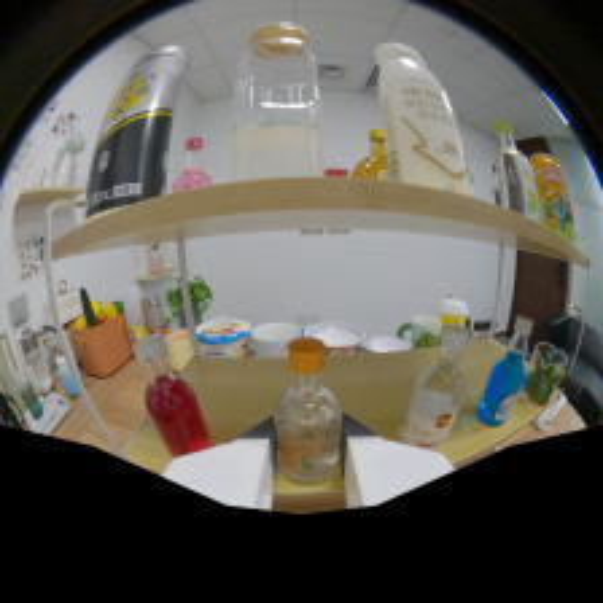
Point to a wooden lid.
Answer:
(281, 39)

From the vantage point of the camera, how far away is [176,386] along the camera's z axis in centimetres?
12.7

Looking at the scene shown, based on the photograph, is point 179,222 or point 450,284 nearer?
point 179,222

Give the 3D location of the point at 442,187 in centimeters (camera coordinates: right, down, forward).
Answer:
(7.2, -6.0, 9.3)

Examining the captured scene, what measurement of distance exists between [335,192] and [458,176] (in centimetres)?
8.2

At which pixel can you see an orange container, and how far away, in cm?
(103,345), 44.0 cm

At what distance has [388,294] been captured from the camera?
6.521 ft

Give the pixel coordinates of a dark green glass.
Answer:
(545,372)

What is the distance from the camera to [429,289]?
1.98 m

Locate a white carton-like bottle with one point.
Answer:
(421, 114)

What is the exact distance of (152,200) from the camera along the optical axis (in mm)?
68

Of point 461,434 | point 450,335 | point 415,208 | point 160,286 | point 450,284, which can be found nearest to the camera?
point 415,208

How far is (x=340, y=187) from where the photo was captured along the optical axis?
0.07 m

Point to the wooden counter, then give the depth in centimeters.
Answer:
(378,383), 23.4 centimeters

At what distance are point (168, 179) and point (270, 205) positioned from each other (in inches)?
69.84

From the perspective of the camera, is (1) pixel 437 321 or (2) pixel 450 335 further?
(1) pixel 437 321

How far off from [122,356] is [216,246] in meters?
1.49

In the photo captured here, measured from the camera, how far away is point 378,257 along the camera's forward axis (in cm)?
189.8

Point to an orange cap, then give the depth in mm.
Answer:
(308, 356), 90 mm

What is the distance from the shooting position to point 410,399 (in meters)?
0.20

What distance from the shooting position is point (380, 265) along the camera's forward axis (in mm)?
1918

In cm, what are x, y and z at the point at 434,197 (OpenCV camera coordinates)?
(4.8, -3.8, 6.8)

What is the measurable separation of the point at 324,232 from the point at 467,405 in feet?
5.91
